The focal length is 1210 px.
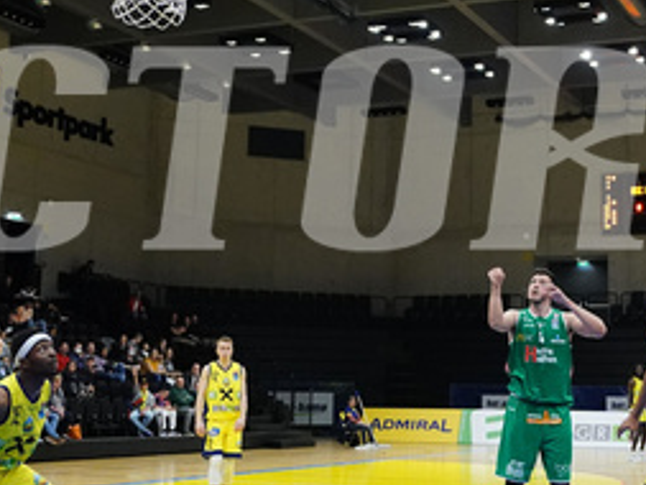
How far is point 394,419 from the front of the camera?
3027 cm

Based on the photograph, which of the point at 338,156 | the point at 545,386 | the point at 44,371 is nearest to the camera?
the point at 44,371

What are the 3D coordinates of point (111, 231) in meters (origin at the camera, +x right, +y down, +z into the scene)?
(-5.68, -0.34, 33.10)

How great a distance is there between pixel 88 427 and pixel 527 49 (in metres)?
12.7

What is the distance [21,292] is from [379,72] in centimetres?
1036

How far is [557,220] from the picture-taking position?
35.4 meters

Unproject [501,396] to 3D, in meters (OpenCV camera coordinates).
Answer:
(4.72, 4.04, 32.07)

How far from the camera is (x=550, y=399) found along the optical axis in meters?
8.22

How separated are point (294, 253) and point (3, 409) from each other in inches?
1179

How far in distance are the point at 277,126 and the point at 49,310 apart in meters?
12.0

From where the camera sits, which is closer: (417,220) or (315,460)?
(315,460)

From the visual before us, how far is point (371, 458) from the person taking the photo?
23366 mm

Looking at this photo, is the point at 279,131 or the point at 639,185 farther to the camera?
the point at 279,131

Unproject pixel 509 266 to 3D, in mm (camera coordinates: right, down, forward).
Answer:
(5576, 711, 36105)

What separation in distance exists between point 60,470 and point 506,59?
1599 cm

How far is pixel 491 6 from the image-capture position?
25.7 metres

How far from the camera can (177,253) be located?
3491 cm

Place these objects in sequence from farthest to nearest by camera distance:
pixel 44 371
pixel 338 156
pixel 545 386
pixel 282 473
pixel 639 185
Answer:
pixel 338 156
pixel 639 185
pixel 282 473
pixel 545 386
pixel 44 371

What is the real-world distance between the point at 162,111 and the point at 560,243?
482 inches

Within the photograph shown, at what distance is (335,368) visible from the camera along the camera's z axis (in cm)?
3350

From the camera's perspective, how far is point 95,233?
1275 inches

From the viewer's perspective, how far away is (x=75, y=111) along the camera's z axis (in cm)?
3154

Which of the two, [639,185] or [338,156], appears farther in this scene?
[338,156]
